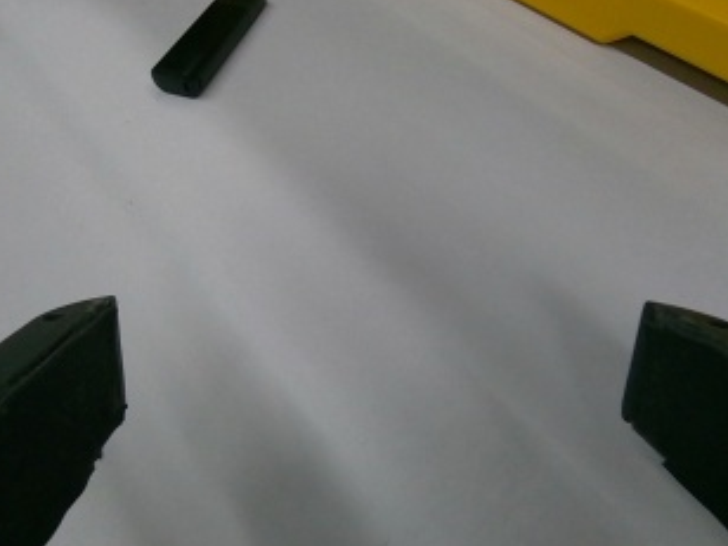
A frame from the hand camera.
I want to know how far the surface at (679, 325) is from the camera. No need to be exact.

~8cm

Distance of the surface at (117, 388) from camera < 3cm?

No

Range to the surface at (173, 76)? No need to be exact.

~18cm

Measure how far the surface at (679, 325) and the surface at (592, 121) are from each other. No need to be exact.

~11cm

If you stretched a string from the surface at (117, 388) straight to the surface at (173, 76), how long would it be? No need to be exact.

~13cm

Work out how far the surface at (254, 102) is from the camera's viewpoint. No need to be exact.

~18cm

What's the z-distance of the surface at (533, 86) from the camera? No need to be exact.

~18cm

Is the surface at (544, 433) at less than 20cm from the camera?

Yes

